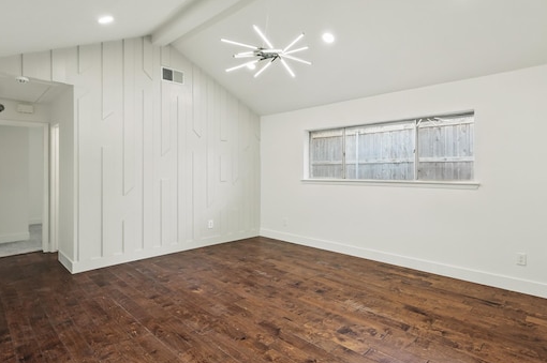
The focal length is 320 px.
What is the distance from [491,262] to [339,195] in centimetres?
223

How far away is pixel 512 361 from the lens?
83.8 inches

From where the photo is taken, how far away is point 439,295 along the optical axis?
328 cm

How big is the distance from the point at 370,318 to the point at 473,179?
2.10 meters

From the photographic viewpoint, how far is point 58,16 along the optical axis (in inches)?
117

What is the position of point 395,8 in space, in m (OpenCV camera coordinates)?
(1.21, -1.73, 3.03)

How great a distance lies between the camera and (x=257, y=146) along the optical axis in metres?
6.43

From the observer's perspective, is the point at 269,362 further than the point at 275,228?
No

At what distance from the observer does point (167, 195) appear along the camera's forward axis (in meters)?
5.16

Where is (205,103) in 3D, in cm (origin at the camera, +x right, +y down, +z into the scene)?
(-115, -135, 555)

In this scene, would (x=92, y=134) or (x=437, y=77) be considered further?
(x=92, y=134)

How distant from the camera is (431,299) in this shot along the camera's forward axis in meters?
3.19

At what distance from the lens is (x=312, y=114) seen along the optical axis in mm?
5434

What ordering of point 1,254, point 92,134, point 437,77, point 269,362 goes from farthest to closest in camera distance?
point 1,254, point 92,134, point 437,77, point 269,362

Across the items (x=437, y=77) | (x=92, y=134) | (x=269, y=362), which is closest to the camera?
(x=269, y=362)

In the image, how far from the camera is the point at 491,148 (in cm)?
342

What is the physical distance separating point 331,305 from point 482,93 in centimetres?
288

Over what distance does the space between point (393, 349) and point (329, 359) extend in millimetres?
485

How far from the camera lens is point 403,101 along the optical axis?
13.7ft

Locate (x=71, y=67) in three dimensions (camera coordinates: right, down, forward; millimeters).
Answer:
(-2559, -1459, 4252)

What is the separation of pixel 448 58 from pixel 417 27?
0.56 m

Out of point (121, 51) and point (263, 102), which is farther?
point (263, 102)

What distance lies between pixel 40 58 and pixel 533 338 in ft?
18.9
